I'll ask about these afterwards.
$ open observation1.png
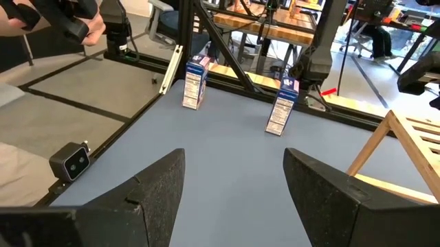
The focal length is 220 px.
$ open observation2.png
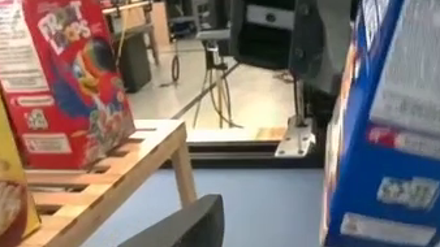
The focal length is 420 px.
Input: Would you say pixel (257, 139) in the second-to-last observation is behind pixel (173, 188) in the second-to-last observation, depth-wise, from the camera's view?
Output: yes
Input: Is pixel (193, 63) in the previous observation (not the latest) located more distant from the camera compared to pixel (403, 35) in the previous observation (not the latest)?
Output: no
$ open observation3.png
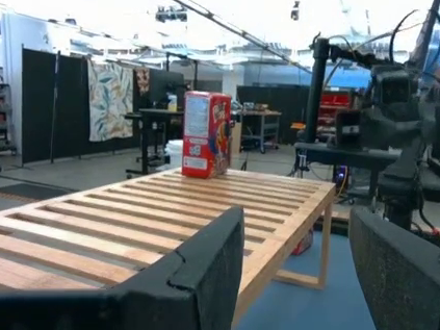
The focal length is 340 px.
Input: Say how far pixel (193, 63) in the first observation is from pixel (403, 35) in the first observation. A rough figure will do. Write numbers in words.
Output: four hundred fourteen centimetres
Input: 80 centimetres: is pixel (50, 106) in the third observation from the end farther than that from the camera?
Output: yes
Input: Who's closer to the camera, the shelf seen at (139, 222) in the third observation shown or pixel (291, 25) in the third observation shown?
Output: the shelf seen at (139, 222) in the third observation shown
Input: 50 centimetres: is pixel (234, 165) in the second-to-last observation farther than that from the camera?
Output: yes
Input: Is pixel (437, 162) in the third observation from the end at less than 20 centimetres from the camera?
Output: no
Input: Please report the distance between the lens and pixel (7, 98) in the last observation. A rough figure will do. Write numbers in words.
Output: four hundred forty-three centimetres
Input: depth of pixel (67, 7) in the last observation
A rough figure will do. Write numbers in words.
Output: four hundred seventy centimetres
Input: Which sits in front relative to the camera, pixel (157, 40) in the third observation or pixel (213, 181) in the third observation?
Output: pixel (213, 181) in the third observation
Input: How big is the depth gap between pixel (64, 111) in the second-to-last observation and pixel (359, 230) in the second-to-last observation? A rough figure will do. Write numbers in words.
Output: sixteen centimetres
